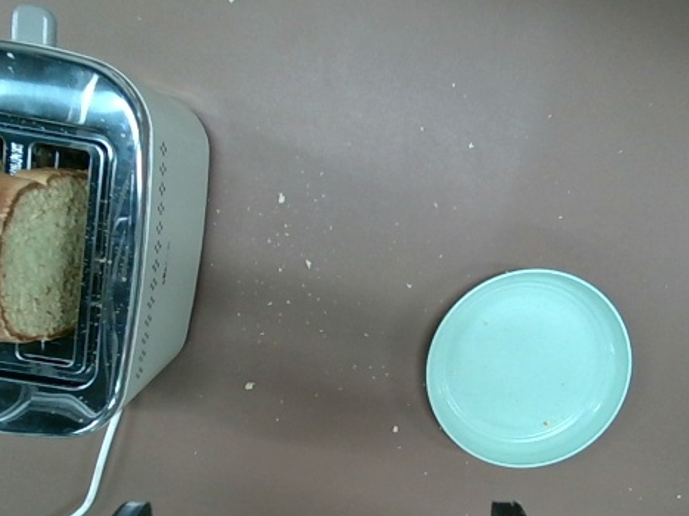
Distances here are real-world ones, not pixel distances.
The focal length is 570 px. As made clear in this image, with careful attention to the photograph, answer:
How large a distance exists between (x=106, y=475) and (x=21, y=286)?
31.7 centimetres

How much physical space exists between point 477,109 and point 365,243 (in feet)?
0.52

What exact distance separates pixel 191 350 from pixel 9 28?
0.33 m

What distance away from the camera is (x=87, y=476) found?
571mm

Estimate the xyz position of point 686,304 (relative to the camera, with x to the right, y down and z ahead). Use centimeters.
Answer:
(33.8, 4.6, 55.1)

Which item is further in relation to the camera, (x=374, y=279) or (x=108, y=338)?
(x=374, y=279)

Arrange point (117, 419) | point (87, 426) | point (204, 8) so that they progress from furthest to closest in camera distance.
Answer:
point (117, 419)
point (204, 8)
point (87, 426)

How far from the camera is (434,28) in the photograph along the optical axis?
20.52 inches

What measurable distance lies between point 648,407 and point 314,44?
1.580 feet

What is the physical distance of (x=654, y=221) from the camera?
54.1cm

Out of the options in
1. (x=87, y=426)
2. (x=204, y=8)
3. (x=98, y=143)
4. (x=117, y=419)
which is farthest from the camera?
(x=117, y=419)

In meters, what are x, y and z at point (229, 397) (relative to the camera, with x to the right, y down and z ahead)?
(-0.114, 0.139, 0.562)

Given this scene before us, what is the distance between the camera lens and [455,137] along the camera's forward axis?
53.2 centimetres

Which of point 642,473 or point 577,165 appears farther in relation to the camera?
point 642,473

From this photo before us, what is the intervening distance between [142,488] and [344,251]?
320 mm

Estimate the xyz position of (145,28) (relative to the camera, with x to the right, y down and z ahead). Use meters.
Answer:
(-0.175, -0.201, 0.521)

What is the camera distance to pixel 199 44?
1.715ft

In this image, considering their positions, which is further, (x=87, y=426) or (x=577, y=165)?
(x=577, y=165)

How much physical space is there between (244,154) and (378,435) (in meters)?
0.30

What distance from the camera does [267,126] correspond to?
1.742ft

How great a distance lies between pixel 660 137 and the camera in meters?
0.53

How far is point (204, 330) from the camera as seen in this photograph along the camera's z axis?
0.55 m

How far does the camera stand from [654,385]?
561mm
